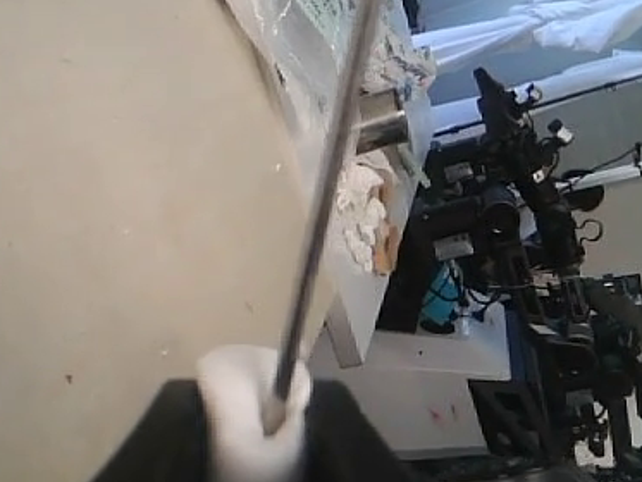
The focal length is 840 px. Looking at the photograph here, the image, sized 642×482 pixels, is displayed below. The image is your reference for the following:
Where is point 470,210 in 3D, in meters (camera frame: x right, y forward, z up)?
(0.249, 1.446, 0.051)

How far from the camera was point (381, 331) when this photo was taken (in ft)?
5.502

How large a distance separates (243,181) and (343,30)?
303mm

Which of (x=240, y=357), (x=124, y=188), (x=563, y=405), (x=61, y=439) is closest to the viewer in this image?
(x=240, y=357)

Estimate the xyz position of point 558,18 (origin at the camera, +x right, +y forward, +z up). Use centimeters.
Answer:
(96.3, 354.0, 91.1)

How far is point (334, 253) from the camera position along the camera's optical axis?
0.887 meters

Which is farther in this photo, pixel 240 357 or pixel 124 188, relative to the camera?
pixel 124 188

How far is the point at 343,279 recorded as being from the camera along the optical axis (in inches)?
35.39

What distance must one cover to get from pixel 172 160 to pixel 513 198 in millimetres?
978

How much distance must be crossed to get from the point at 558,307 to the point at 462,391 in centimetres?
26.5

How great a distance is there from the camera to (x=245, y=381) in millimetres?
110

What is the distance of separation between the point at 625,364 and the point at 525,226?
759mm

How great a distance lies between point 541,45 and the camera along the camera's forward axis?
11.795 ft

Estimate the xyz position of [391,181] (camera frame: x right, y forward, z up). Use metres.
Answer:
(0.093, 1.126, 0.079)

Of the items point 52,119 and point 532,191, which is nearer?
point 52,119

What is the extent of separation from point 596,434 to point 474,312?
0.619 meters

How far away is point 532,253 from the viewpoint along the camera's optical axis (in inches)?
57.66

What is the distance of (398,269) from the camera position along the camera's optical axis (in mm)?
1528

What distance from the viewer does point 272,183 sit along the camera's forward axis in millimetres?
747

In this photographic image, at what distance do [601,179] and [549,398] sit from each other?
46.6 centimetres

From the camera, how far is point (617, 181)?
66.23 inches

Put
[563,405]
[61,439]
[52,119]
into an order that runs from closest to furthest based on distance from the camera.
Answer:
1. [61,439]
2. [52,119]
3. [563,405]

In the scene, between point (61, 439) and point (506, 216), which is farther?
point (506, 216)
